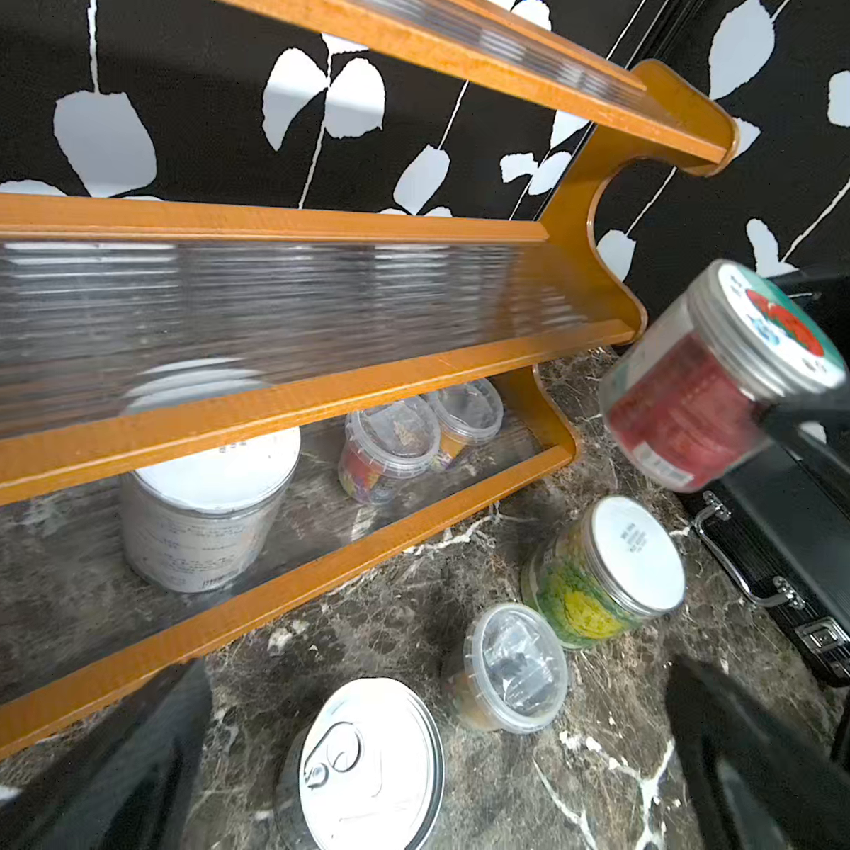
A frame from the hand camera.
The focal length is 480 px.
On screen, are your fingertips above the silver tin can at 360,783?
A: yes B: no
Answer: A
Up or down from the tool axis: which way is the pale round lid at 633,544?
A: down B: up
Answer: A
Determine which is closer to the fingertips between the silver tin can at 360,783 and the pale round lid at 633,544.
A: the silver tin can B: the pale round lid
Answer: A
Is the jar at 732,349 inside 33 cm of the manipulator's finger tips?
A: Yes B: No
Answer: A
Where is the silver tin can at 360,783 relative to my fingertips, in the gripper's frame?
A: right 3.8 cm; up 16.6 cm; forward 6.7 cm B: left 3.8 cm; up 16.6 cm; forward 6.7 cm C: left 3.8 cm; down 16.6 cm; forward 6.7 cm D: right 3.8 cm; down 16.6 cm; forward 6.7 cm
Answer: C
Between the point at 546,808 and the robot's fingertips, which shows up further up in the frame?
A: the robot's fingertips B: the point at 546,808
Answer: A
